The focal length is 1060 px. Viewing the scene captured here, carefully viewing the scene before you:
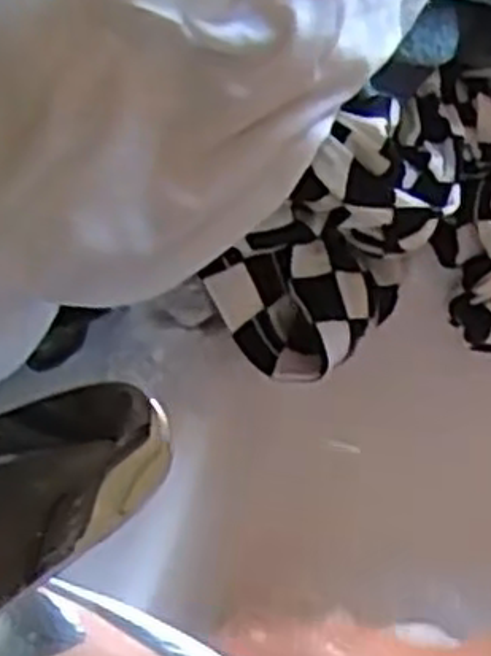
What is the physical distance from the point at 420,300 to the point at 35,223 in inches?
8.44

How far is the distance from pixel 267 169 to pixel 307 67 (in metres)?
0.034

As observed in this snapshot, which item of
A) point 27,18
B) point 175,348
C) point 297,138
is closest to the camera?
point 27,18

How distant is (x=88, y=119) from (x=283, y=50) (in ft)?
0.207

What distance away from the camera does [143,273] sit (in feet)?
1.117

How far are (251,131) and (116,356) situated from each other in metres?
0.114

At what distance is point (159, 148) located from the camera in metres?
0.325

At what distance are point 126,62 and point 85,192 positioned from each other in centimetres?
4.1

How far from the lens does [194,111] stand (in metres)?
0.325

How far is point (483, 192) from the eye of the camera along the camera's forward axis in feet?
1.383

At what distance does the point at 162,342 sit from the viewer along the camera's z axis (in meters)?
0.397

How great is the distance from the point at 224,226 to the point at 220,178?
17 mm

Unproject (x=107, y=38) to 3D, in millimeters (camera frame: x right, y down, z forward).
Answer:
(-41, -85, 311)

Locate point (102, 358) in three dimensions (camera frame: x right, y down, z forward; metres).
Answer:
(-0.054, 0.011, 0.403)

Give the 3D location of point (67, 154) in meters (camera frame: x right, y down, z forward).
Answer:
(-0.053, -0.052, 0.317)

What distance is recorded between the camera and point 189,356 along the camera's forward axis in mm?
398

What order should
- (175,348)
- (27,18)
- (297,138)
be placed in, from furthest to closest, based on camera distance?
1. (175,348)
2. (297,138)
3. (27,18)

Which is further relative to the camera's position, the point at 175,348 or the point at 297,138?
the point at 175,348

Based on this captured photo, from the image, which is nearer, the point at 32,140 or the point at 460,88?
the point at 32,140

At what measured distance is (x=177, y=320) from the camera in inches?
15.69

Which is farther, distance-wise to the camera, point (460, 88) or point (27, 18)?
point (460, 88)

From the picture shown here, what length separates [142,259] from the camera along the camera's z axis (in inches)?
13.19

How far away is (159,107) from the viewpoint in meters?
0.322
